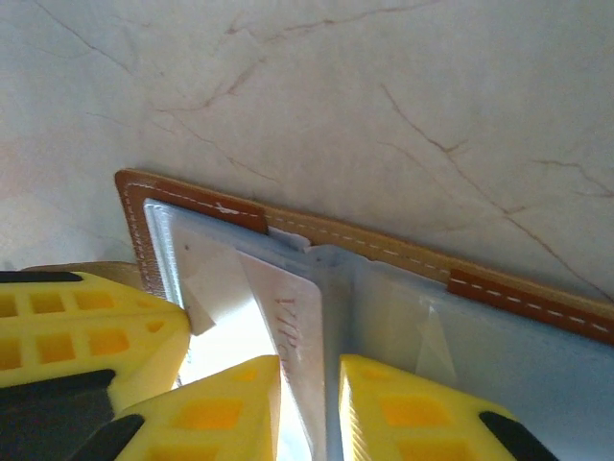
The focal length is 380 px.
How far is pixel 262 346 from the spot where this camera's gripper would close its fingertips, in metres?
0.01

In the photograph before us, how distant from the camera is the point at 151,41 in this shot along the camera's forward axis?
9.0cm

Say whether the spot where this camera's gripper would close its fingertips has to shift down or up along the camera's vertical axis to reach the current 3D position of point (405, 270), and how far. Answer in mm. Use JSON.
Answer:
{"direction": "up", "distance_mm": 27}

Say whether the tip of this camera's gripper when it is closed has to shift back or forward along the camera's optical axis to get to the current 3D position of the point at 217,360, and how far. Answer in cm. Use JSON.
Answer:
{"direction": "forward", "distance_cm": 2.9}

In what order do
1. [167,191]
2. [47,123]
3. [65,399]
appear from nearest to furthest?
[65,399] → [167,191] → [47,123]

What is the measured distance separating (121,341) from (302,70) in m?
0.09

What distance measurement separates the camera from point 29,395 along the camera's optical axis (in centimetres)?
8.0

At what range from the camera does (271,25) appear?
0.07 meters

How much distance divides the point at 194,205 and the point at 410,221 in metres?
0.06

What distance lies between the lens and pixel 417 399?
7.0 cm

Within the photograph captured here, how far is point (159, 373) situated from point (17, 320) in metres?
0.04

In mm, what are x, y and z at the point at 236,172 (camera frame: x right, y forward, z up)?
(-17, 95, 15)

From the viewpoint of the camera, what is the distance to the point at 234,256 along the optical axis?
0.305 feet

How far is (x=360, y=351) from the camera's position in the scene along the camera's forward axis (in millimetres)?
86

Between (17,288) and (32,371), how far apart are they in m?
0.03

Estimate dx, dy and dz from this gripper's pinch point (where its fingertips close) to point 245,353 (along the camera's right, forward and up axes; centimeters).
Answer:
(-1.8, 1.5, 0.0)

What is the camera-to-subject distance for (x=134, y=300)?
0.12 meters

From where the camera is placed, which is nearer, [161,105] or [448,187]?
[448,187]

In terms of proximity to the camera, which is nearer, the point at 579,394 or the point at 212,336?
the point at 579,394

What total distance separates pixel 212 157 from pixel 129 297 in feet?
0.19

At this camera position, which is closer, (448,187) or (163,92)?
(448,187)

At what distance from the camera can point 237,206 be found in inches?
3.67

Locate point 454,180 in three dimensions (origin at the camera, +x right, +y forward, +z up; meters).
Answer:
(0.027, 0.067, 0.009)

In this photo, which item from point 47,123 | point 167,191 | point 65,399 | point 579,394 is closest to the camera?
point 579,394

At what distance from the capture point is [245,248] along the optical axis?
9.0 centimetres

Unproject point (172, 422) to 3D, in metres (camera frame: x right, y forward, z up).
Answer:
(-0.022, 0.063, -0.032)

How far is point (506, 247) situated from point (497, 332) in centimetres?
1.5
